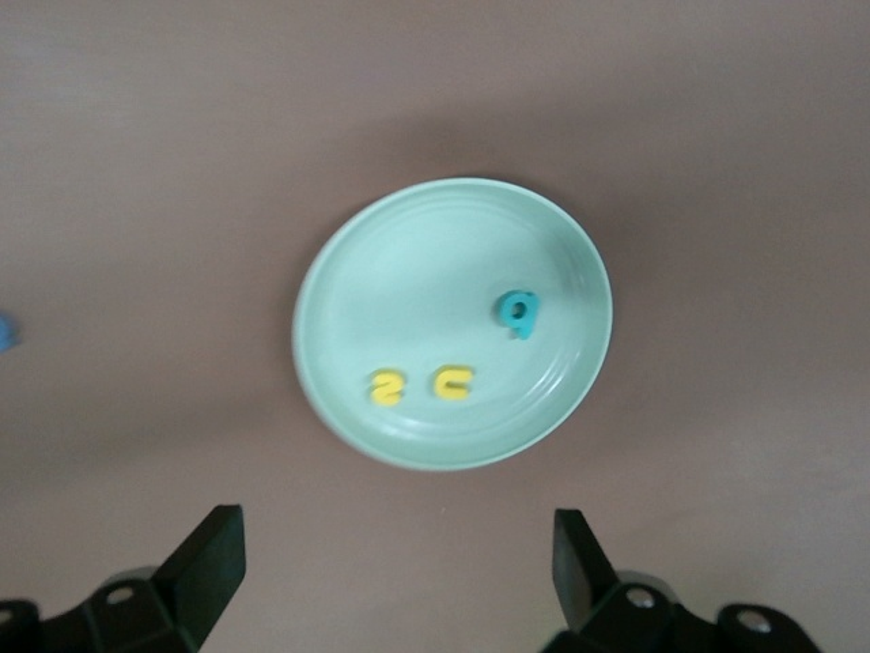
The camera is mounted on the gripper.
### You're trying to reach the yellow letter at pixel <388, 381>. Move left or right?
left

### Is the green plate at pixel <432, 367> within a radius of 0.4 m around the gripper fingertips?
yes

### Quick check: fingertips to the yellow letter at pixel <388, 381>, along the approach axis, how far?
0.192 m

